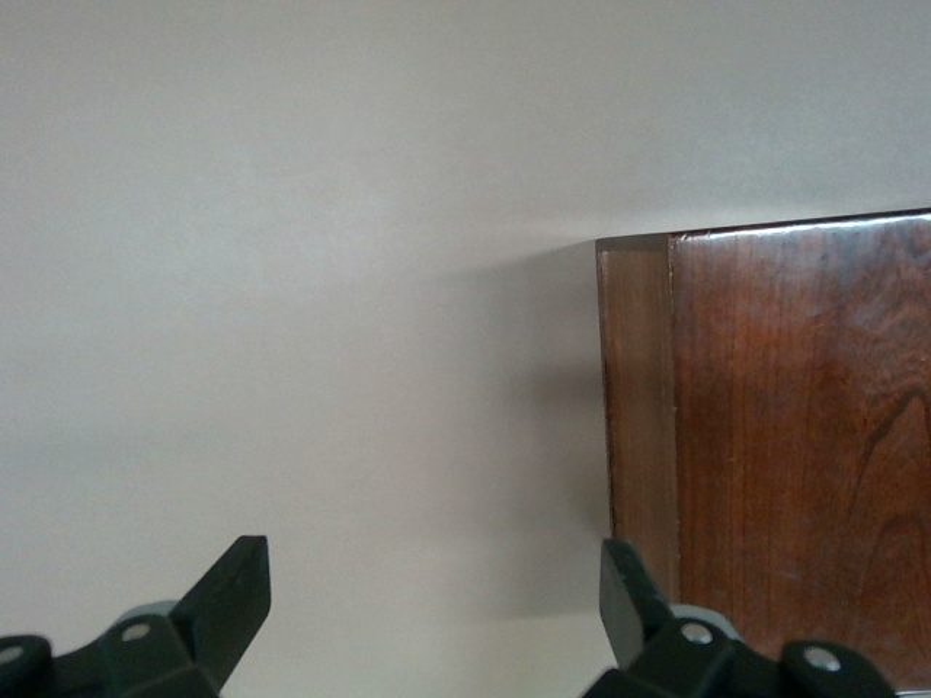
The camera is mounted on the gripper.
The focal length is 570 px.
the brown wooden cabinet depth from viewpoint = 36.5 centimetres.
